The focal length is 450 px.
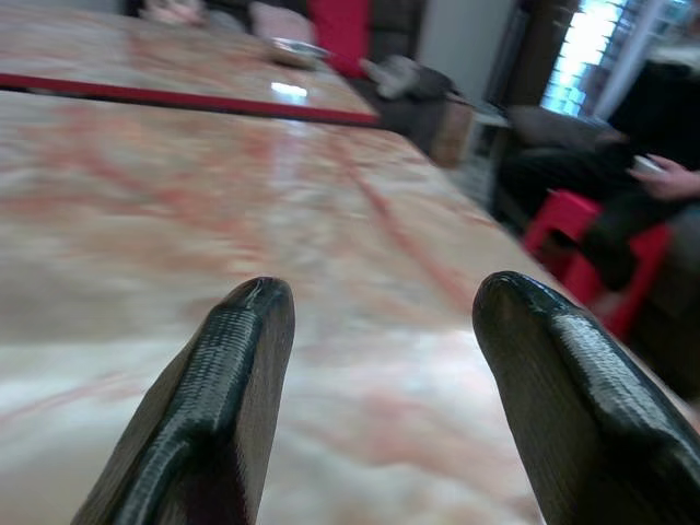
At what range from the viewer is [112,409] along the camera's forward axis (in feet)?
0.770

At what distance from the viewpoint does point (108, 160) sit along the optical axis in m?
0.492

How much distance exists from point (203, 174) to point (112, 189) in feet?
0.331

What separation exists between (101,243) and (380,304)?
0.233 meters

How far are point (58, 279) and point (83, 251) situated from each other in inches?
1.55

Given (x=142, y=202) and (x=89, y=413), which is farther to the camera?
(x=142, y=202)

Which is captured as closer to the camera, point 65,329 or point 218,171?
point 65,329

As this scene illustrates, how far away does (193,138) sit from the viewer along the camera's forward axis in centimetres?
59.8

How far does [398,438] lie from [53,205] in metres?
0.361

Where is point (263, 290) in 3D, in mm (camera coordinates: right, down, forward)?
(-17, 5, 83)

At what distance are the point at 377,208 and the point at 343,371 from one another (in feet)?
0.864

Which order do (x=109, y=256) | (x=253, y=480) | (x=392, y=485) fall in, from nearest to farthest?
(x=253, y=480), (x=392, y=485), (x=109, y=256)

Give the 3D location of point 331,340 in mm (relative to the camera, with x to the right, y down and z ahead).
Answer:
(-14, 55, 310)

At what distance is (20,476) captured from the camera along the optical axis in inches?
7.86

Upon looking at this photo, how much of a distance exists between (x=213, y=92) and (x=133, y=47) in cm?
34.9

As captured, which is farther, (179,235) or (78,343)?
(179,235)

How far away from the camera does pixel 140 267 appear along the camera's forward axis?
0.342 meters

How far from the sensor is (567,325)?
7.0 cm

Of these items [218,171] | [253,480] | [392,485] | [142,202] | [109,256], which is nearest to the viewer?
[253,480]

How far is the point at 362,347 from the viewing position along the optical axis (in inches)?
12.19

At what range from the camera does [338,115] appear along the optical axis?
34.43 inches

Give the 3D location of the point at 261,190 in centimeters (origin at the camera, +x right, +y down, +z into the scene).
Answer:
(-10.0, -8.0, 49.5)

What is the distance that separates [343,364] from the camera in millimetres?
292
